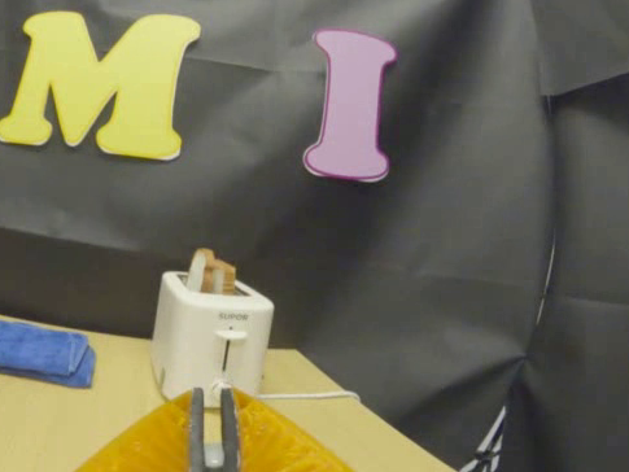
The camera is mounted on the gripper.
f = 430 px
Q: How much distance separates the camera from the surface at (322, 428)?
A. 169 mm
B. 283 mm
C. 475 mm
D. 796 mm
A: C
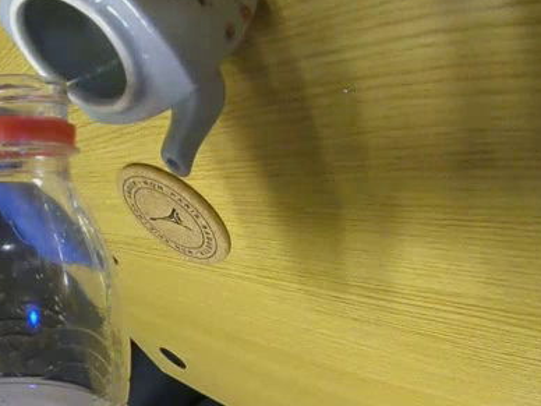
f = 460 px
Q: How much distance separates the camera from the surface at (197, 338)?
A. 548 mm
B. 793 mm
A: A
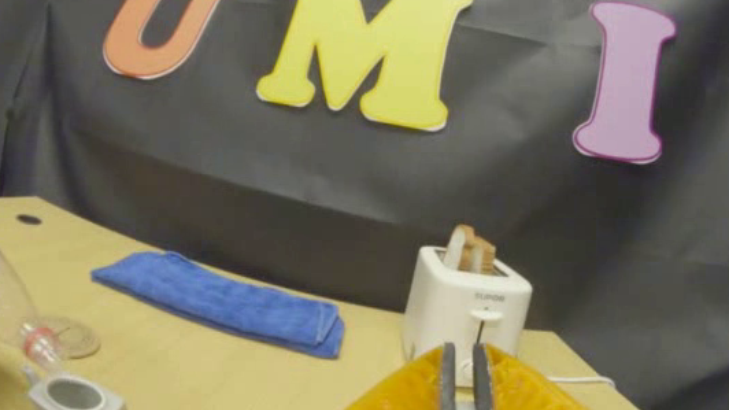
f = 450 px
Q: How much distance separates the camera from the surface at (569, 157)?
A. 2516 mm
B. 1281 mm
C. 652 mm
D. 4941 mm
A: C
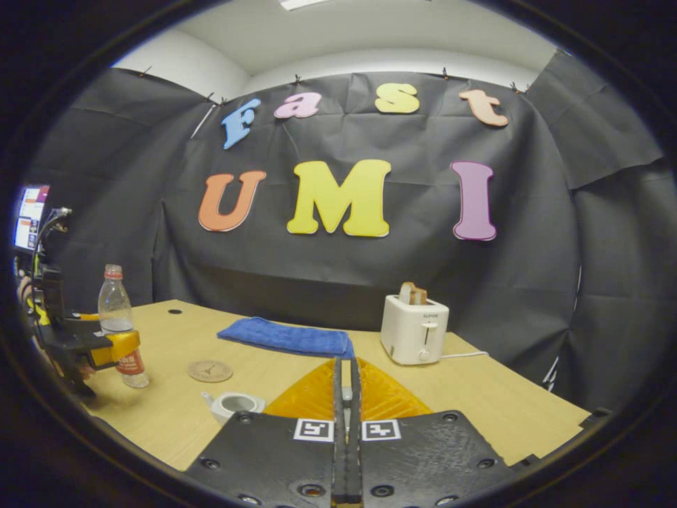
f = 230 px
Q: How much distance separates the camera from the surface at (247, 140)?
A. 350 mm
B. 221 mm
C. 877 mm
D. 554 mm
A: C
